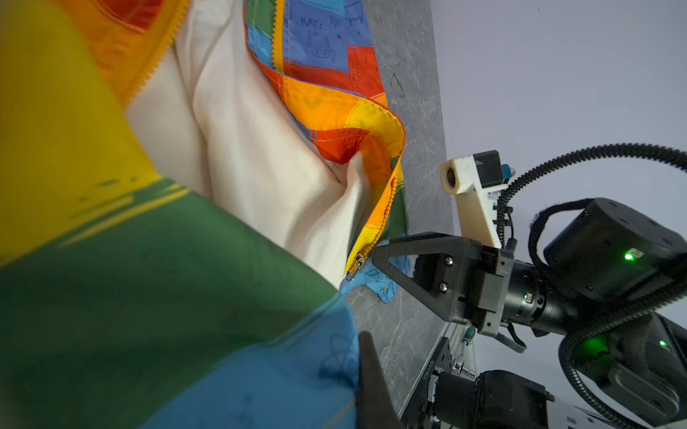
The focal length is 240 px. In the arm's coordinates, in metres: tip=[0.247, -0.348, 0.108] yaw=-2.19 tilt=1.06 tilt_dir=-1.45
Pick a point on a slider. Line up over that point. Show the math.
Slider: pixel (356, 265)
Spot straight below the gripper: (249, 323)
Offset right in the picture ≈ 0.089 m
Offset up in the picture ≈ 0.027 m
Picture right, in the arm's axes = (cos(yaw), sin(yaw)) = (cos(-2.19), sin(-2.19)) = (-0.580, -0.814)
Picture up, in the arm's axes = (-sin(yaw), cos(yaw)) = (0.814, -0.580)
Move = offset right × picture right + offset up × picture up = 0.089 × (-0.580, -0.814) + 0.027 × (0.814, -0.580) = (-0.030, -0.088) m
New position = tip + move = (0.247, -0.348) + (-0.030, -0.088) = (0.217, -0.436) m
Distance to move = √((-0.030)² + (-0.088)²) = 0.093 m
Lined up before moving (within 0.02 m)? 0.093 ≥ 0.02, so no
